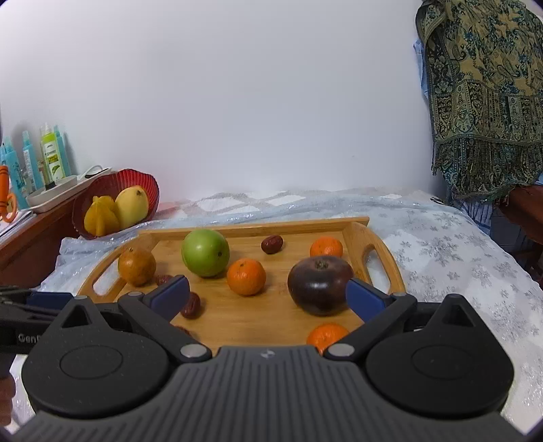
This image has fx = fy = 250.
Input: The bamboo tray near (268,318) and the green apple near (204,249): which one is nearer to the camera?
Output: That would be the bamboo tray.
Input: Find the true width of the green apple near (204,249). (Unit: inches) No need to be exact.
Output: Probably around 2 in.
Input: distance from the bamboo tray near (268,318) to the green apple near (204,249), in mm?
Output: Somewhere around 106 mm.
